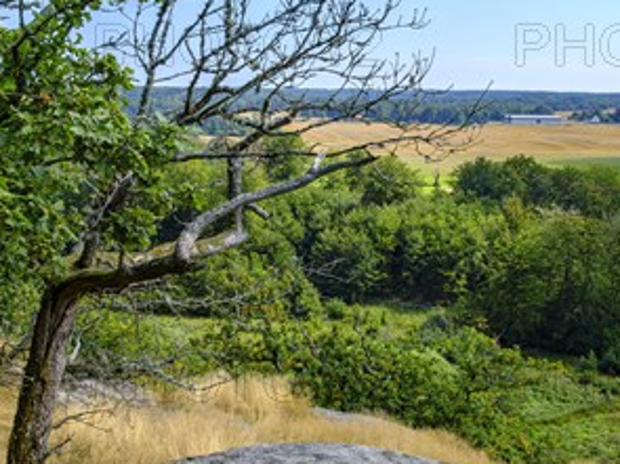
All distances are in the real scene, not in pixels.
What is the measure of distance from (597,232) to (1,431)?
62.0m

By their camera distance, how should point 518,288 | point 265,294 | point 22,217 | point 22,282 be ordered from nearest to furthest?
point 22,217
point 22,282
point 265,294
point 518,288

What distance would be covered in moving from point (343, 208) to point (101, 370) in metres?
67.8

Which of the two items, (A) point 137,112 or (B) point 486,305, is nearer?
(A) point 137,112

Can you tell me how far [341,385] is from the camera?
20.8m

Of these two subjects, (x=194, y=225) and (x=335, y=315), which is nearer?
(x=194, y=225)

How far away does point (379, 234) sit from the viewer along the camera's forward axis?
72.8 m

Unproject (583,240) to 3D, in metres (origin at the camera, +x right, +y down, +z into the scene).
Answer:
(21.05, 0.68, 66.52)

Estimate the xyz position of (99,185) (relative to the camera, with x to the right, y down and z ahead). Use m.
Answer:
(-1.50, -0.33, 6.16)

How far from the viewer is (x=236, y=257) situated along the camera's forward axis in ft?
28.2

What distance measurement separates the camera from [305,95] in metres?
6.75

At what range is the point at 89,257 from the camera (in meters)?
6.21

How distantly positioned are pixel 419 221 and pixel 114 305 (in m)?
69.8

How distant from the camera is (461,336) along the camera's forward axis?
95.7 ft

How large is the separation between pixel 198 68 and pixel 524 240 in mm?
63746

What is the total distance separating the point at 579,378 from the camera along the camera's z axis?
2256 inches

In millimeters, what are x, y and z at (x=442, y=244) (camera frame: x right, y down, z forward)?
(11461, 1122, 74595)

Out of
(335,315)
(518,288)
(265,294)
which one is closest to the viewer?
(265,294)

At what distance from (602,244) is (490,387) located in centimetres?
4418

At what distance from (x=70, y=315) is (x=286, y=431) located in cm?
726

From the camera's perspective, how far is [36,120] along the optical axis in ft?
14.7

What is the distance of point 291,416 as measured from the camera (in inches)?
581

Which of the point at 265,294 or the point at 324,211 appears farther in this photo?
the point at 324,211
